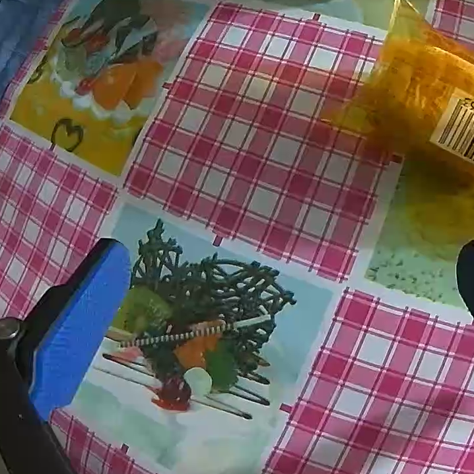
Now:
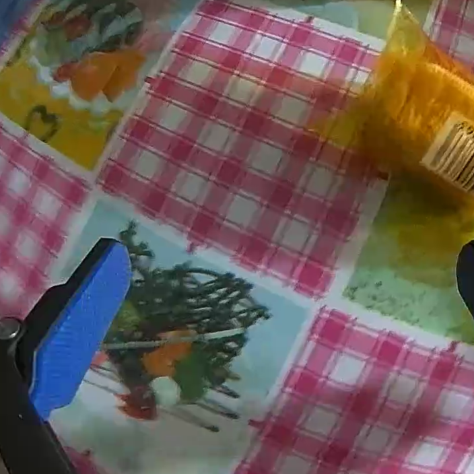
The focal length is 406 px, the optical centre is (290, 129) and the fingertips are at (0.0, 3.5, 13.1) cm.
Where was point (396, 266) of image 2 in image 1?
[415, 244]
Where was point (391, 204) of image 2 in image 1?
[406, 185]
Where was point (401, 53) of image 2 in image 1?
[403, 40]
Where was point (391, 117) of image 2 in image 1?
[398, 100]
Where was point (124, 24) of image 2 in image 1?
[140, 36]
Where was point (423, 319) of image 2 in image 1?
[445, 295]
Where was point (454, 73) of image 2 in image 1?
[454, 53]
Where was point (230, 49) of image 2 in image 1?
[242, 51]
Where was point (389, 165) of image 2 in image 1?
[402, 148]
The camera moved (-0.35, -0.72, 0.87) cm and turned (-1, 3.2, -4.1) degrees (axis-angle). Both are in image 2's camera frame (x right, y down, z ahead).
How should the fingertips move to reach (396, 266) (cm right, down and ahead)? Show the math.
In image 1: (415, 244)
Lens distortion: large, but it has little effect on this depth
Without the rotation = (415, 244) rotated by (1, -3.2, 4.1) degrees = (382, 242)
Shift in y = 242 - 266 = -24 px
Pixels from centre = 242 - 129 = 113 px
Depth = (focal length * move down - pixels from centre * move ahead) / shift = (406 * (-0.72) - 113 * 0.87) / (-24) = (-292.32 - 98.31) / (-24) = -390.63 / (-24) = 16.3 cm
Right of the camera ~ 4.5 cm
Down from the camera ~ 5.8 cm
From the fingertips = (right, down, depth) - fingertips = (4.5, 5.8, 16.3) - (0.0, 3.5, 13.1) = (4.5, 2.3, 3.2) cm
Between the fingers? no
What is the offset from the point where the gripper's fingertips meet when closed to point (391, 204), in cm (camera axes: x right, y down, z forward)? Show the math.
In image 1: (406, 185)
Lens distortion: small
Without the rotation = (406, 185) rotated by (1, -3.2, 4.1) degrees = (378, 184)
Shift in y = 184 - 204 = -20 px
Pixels from centre = 184 - 129 = 55 px
Depth = (focal length * move down - pixels from centre * move ahead) / shift = (406 * (-0.72) - 55 * 0.87) / (-20) = (-292.32 - 47.85) / (-20) = -340.17 / (-20) = 17.0 cm
Right of the camera ~ 4.4 cm
Down from the camera ~ 3.3 cm
From the fingertips = (right, down, depth) - fingertips = (4.4, 3.3, 17.0) - (0.0, 3.5, 13.1) = (4.4, -0.2, 3.9) cm
Between the fingers? no
